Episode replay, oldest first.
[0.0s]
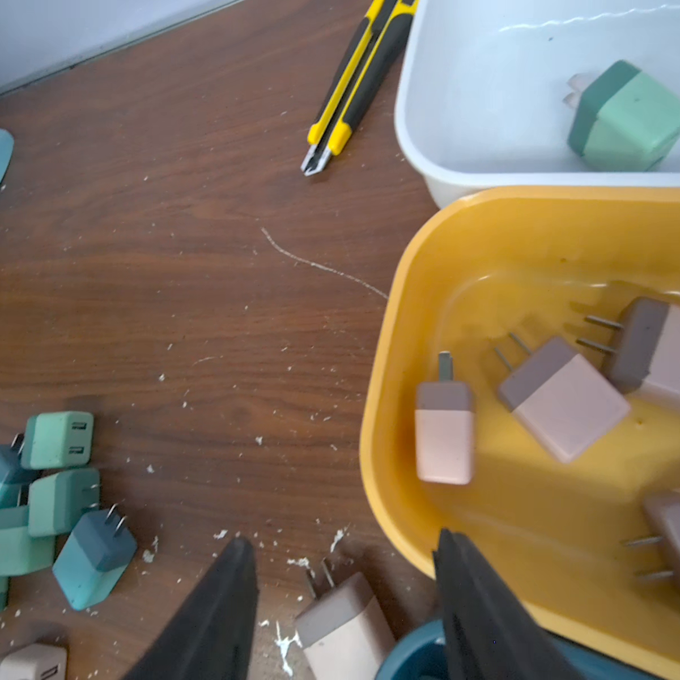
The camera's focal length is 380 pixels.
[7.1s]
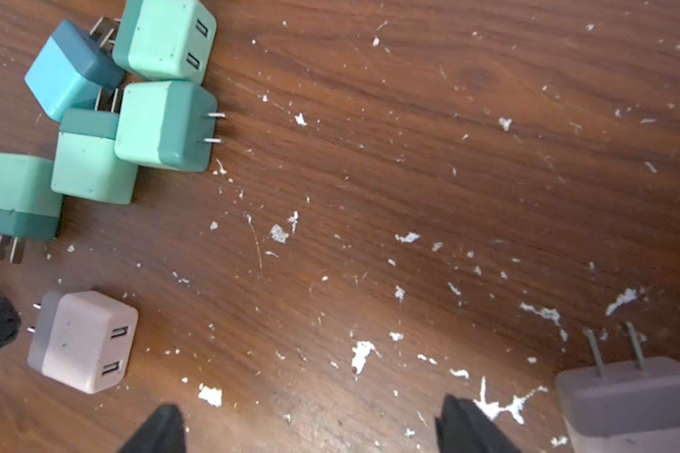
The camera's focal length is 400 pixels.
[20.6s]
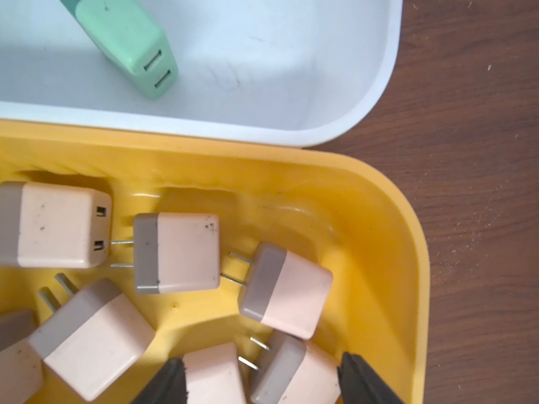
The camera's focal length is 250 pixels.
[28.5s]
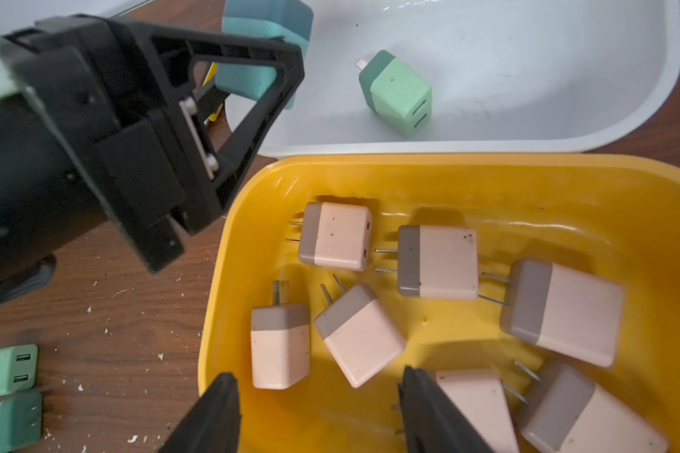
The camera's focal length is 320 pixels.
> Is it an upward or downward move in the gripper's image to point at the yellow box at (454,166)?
up
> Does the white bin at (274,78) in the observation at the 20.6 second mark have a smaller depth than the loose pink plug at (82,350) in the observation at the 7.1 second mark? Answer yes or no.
yes
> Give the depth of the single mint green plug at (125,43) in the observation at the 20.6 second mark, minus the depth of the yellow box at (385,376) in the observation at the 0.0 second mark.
-6.2 cm
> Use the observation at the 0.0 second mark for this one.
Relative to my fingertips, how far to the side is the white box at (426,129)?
right by 5.6 cm
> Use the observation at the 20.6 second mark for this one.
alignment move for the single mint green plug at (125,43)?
left by 6.6 cm, up by 10.8 cm
